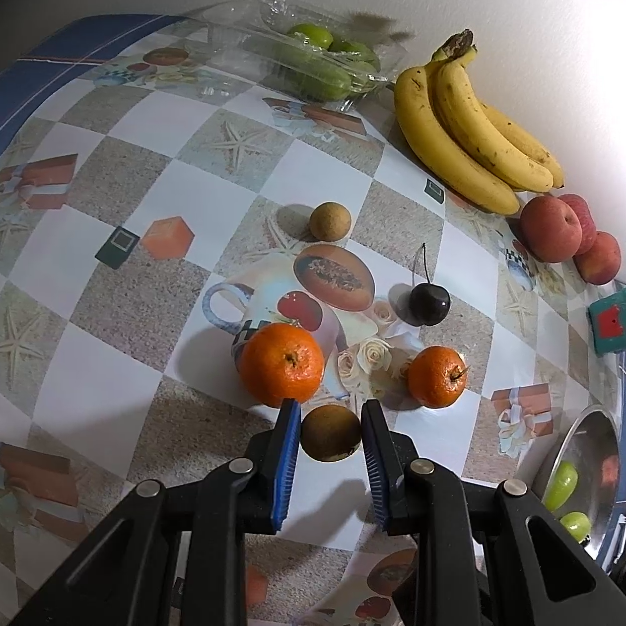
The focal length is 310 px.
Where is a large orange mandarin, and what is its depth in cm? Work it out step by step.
Position in the image: (281, 363)
Endpoints: (253, 336), (312, 395)
Size in pixels = sqrt((312 - 253)^2 + (395 - 336)^2) = 83 px
Real size ≈ 3.8 cm
Depth = focal length * real size / size in pixels = 310 * 3.8 / 83 = 14.2 cm
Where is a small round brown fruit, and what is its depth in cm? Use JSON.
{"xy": [331, 429], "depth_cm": 11.5}
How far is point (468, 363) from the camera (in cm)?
20.7
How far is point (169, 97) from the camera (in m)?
0.176
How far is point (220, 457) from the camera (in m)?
0.141
